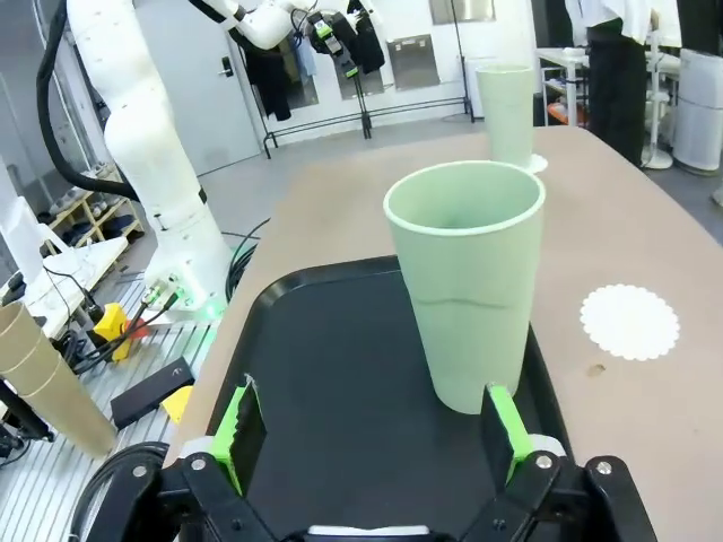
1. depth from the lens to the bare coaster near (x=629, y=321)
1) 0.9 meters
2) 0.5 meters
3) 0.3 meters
3)
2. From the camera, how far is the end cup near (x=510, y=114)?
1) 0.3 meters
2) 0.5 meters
2)
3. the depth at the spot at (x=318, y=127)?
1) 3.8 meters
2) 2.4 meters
1)
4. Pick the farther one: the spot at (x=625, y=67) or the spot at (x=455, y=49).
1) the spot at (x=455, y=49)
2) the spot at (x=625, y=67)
1)
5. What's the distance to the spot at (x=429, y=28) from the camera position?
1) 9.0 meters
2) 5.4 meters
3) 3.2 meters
3)
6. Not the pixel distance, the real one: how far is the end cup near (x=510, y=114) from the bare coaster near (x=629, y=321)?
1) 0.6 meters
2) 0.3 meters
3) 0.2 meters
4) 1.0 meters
2)
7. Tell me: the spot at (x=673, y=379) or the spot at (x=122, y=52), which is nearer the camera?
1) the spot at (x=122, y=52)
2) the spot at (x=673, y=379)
2)
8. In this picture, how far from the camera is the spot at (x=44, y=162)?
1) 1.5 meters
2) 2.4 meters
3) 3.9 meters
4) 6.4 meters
2)
